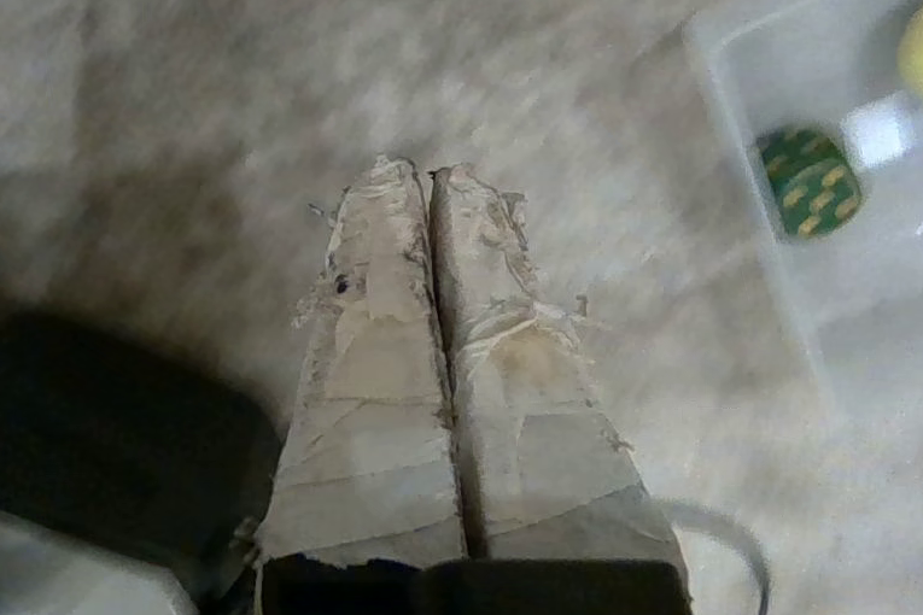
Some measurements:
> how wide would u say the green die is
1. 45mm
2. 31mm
1
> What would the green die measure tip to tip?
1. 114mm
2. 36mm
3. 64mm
3
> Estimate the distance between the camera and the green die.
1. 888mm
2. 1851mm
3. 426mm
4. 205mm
3
